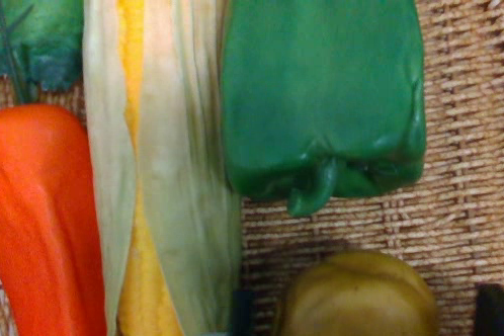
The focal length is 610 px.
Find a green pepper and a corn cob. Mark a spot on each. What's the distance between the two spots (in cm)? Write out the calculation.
Green pepper: pixel (321, 96), depth: about 17.8 cm
Corn cob: pixel (160, 201), depth: about 19.7 cm
Offset in the image plane: about 5.8 cm
Depth offset = 19.7 - 17.8 = 1.9 cm
Total distance = sqrt(offset in the image plane^2 + depth offset^2) = sqrt(5.8^2 + 1.9^2) = 6.1 cm
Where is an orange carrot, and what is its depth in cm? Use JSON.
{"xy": [32, 263], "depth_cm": 20.7}
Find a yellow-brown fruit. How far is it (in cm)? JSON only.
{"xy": [357, 323], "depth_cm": 18.7}
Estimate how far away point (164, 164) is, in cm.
19.6
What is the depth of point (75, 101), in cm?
23.6
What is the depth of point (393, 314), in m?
0.19
